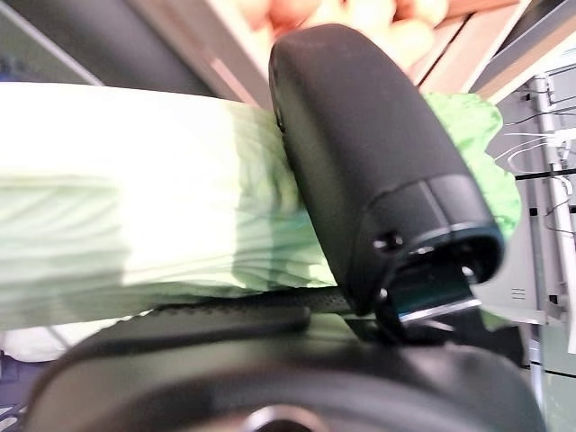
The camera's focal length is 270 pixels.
Does this frame include the cabbage? yes
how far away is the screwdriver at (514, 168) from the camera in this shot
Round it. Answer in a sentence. I'd need a view that shows the screwdriver, and this one doesn't.
